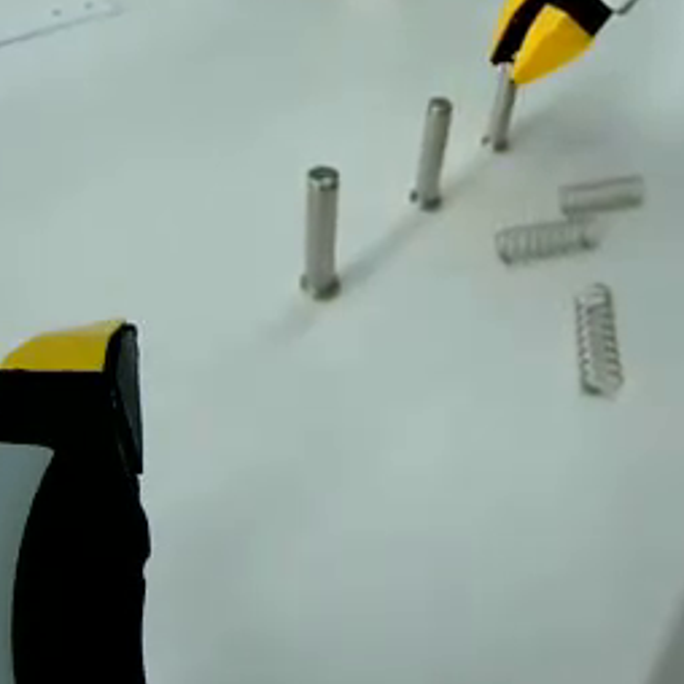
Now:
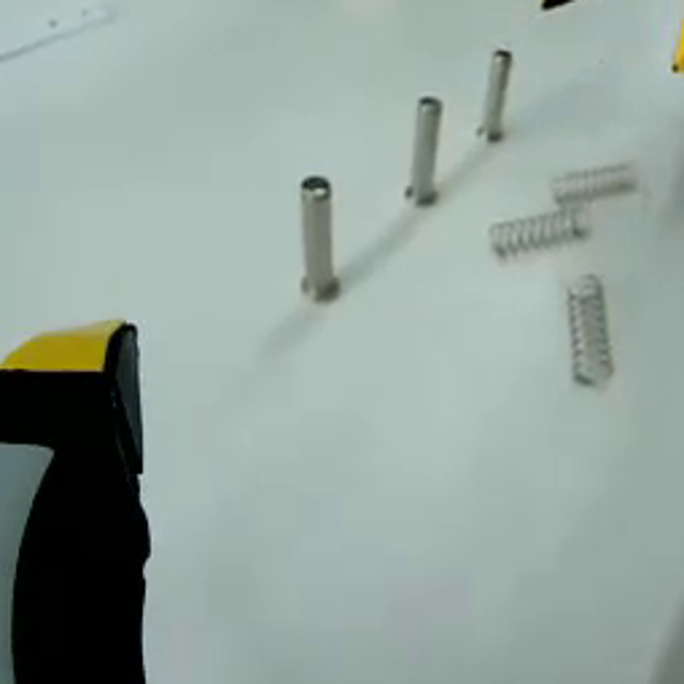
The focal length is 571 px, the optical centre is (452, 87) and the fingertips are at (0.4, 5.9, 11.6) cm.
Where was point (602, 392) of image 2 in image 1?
[610, 402]
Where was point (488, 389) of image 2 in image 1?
[494, 394]
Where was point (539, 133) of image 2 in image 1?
[546, 143]
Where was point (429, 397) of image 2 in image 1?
[433, 400]
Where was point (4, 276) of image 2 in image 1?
out of view
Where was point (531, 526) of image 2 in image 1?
[537, 536]
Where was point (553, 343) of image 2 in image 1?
[560, 352]
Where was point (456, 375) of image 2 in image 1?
[461, 379]
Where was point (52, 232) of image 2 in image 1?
[50, 219]
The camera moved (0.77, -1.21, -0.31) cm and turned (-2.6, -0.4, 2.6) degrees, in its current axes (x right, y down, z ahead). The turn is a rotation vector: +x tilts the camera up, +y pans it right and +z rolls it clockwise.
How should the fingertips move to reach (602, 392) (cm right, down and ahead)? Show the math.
Match in image 1: (610, 402)
Lens distortion: large, but it mostly cancels out here
Corrected for the turn = (610, 402) rotated by (2.6, 0.4, -2.6) degrees = (624, 362)
Disparity in y = 362 − 392 = -30 px
Pixels from centre = 362 − 87 = 275 px
Depth = (focal length × move down − pixels from centre × move ahead) ÷ disparity = (571 × (-1.21) − 275 × (-0.31)) ÷ (-30) = (-690.91 − (-85.25)) ÷ (-30) = -605.66 ÷ (-30) = 20.2 cm
Right of the camera ≈ 6.1 cm
Down from the camera ≈ 12.4 cm
Offset = (right, down, depth) − fingertips = (6.1, 12.4, 20.2) − (0.4, 5.9, 11.6) = (5.7, 6.5, 8.6) cm
Between the fingers? no
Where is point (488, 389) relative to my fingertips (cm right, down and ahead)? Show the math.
Match in image 1: (494, 394)
Lens distortion: large, but it mostly cancels out here
Corrected for the turn = (494, 394) rotated by (2.6, 0.4, -2.6) degrees = (510, 359)
Disparity in y = 359 − 389 = -30 px
Pixels from centre = 359 − 87 = 272 px
Depth = (focal length × move down − pixels from centre × move ahead) ÷ disparity = (571 × (-1.21) − 272 × (-0.31)) ÷ (-30) = (-690.91 − (-84.32)) ÷ (-30) = -606.59 ÷ (-30) = 20.2 cm
Right of the camera ≈ 1.4 cm
Down from the camera ≈ 11.9 cm
Offset = (right, down, depth) − fingertips = (1.4, 11.9, 20.2) − (0.4, 5.9, 11.6) = (1.0, 6.0, 8.6) cm
Between the fingers? no
